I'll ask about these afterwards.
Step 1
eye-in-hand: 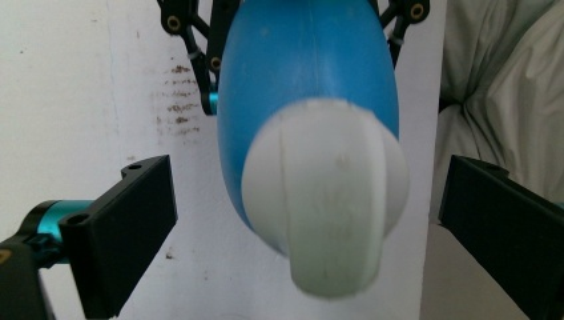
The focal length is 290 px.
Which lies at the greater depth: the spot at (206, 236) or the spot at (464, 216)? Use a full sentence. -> As for the spot at (206, 236) and the spot at (464, 216), the farther away is the spot at (206, 236).
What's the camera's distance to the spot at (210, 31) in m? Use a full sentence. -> From the lens, the spot at (210, 31) is about 0.120 m away.
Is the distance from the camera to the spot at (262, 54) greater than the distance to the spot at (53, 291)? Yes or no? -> No
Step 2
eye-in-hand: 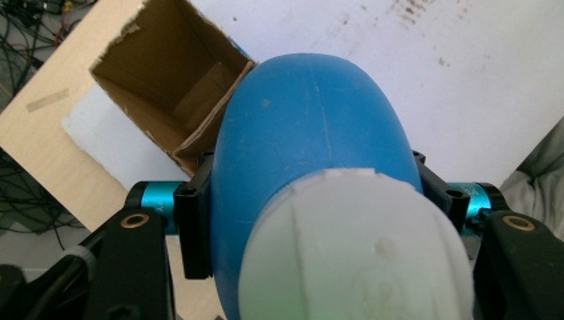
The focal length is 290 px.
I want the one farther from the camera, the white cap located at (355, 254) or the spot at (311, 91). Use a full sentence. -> Out of the white cap located at (355, 254) and the spot at (311, 91), the one further from the camera is the spot at (311, 91).
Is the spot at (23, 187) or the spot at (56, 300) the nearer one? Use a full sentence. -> From the camera's viewpoint, the closer of the spot at (23, 187) and the spot at (56, 300) is the spot at (56, 300).
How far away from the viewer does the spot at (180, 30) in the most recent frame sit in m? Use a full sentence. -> Seen from the camera, the spot at (180, 30) in the most recent frame lies at a depth of 0.283 m.
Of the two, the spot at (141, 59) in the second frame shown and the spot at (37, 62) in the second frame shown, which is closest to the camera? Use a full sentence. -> Out of the spot at (141, 59) in the second frame shown and the spot at (37, 62) in the second frame shown, closest to the camera is the spot at (141, 59) in the second frame shown.
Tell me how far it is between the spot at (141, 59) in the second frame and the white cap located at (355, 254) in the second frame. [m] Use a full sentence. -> The 3D distance between the spot at (141, 59) in the second frame and the white cap located at (355, 254) in the second frame comes to 0.283 m.
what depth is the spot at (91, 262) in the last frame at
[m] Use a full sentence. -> The camera sees the spot at (91, 262) in the last frame at a depth of 0.077 m.
